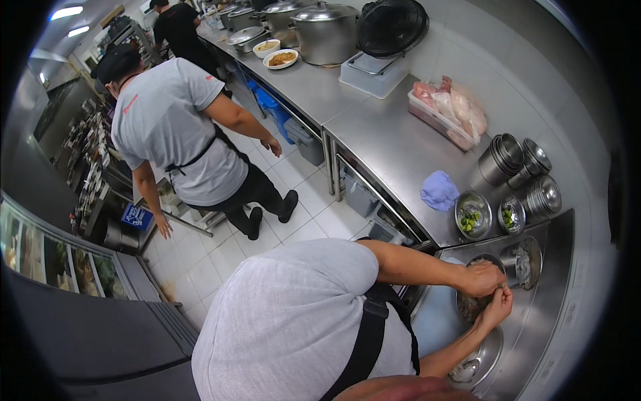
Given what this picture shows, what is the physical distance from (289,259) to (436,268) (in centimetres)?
32.1

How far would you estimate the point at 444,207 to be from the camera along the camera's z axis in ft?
2.007

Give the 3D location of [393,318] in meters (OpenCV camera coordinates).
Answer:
(0.095, 0.139, 0.192)

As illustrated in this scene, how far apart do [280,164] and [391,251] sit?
158.1cm

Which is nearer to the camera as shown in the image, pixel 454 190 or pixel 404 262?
pixel 404 262

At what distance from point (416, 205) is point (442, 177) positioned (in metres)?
0.147

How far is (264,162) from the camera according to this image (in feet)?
6.114

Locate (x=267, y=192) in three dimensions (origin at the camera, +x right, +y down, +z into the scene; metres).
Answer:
(-0.242, -0.031, 1.143)

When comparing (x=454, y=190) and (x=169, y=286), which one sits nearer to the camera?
(x=454, y=190)

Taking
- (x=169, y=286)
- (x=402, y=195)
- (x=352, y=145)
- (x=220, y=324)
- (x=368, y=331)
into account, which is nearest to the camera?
(x=220, y=324)

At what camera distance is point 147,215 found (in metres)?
1.582

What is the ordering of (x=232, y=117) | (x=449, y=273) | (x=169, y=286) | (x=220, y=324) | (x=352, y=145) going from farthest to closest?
(x=169, y=286) > (x=352, y=145) > (x=232, y=117) > (x=449, y=273) > (x=220, y=324)

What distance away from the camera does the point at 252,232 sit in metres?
1.581

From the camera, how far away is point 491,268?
300mm

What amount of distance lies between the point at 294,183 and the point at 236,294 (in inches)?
62.32

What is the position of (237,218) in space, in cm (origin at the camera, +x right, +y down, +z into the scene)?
(-50.9, 14.4, 135.5)

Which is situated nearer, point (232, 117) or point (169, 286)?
point (232, 117)

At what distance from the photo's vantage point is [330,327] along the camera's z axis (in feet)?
0.479

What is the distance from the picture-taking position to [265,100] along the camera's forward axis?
1.382 meters

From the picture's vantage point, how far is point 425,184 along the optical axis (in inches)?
24.72

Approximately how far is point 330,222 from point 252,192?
72.4cm

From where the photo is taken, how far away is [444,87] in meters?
0.642

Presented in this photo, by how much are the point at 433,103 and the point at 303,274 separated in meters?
0.821
